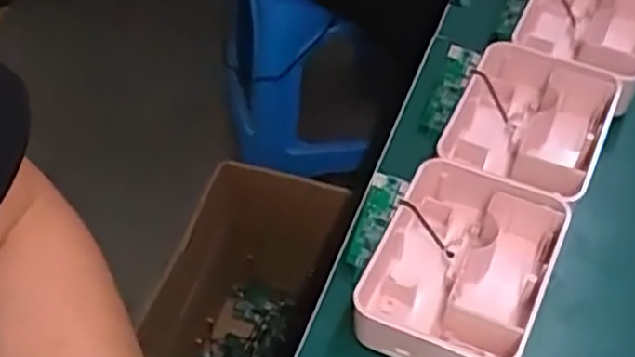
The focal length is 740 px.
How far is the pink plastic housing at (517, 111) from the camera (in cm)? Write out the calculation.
Endpoints: (462, 94), (604, 143)
Real size ~ 10.5 cm
Size in the image = sqrt((604 - 462)**2 + (143 - 94)**2) = 150 px
Depth = focal length * real size / size in the image = 740 * 10.5 / 150 = 51.8 cm
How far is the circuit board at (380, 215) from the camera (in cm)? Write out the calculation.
Endpoints: (394, 175), (347, 263)
Real size ~ 6.3 cm
Size in the image = sqrt((394 - 347)**2 + (263 - 175)**2) = 100 px
Depth = focal length * real size / size in the image = 740 * 6.3 / 100 = 46.6 cm
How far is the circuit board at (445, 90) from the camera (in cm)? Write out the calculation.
Endpoints: (465, 48), (430, 136)
Real size ~ 6.9 cm
Size in the image = sqrt((465 - 430)**2 + (136 - 48)**2) = 95 px
Depth = focal length * real size / size in the image = 740 * 6.9 / 95 = 53.7 cm
